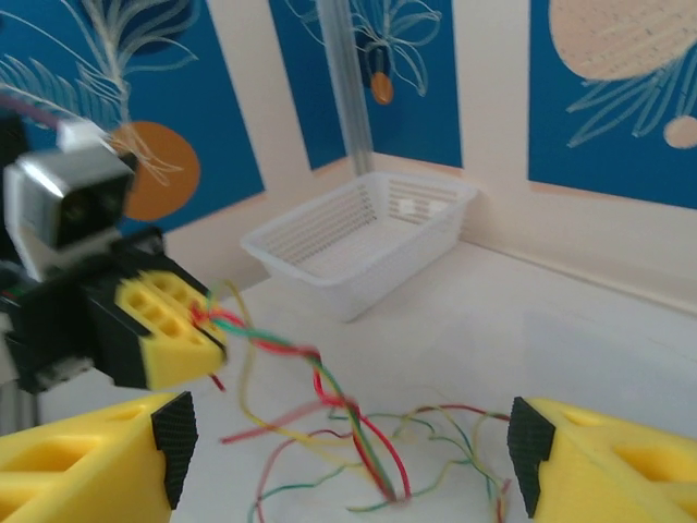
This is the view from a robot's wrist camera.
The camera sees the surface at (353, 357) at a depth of 0.57 meters.
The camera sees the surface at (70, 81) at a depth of 0.61 meters.
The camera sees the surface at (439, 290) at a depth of 0.67 meters.
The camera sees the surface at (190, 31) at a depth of 0.68 meters.
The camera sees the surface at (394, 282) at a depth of 0.67 meters.
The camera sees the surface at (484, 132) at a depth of 0.67 meters.
